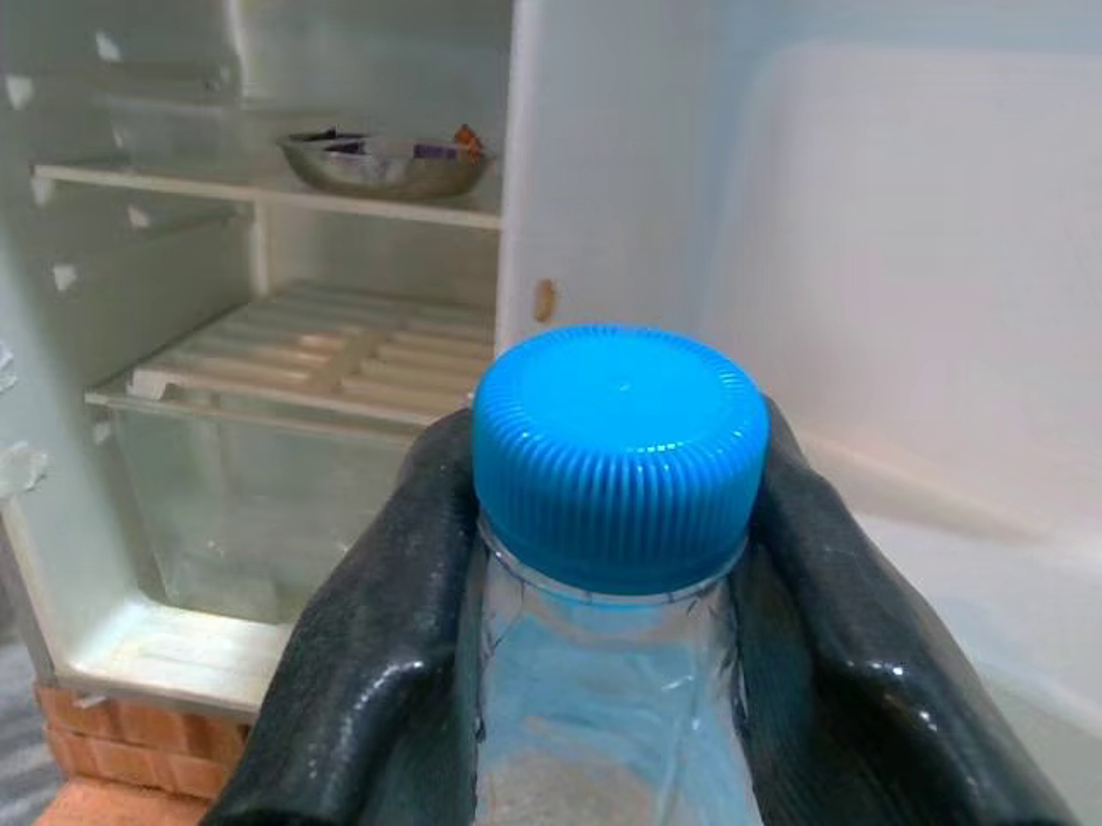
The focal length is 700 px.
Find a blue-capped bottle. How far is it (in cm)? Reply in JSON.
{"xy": [622, 437], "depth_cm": 6.4}
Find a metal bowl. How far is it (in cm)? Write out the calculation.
Pixel: (346, 164)
Endpoints: (288, 160), (480, 175)
Apparent size = sqrt((480 - 288)**2 + (175 - 160)**2) = 193 px
Physical size ~ 12.8 cm
Depth = focal length * physical size / apparent size = 700 * 12.8 / 193 = 46.4 cm
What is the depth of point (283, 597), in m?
0.637
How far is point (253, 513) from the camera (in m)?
0.591
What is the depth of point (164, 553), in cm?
63.0
